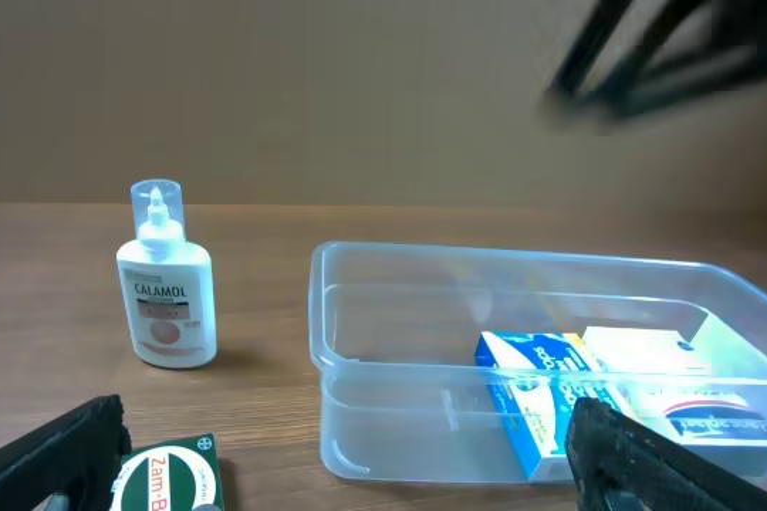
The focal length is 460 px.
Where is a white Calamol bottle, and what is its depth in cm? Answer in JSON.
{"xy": [164, 263], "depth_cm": 29.4}
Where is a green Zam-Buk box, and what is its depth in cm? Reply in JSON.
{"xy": [169, 477], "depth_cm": 23.7}
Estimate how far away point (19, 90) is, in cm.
50.6
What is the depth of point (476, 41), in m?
0.56
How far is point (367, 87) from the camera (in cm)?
56.9
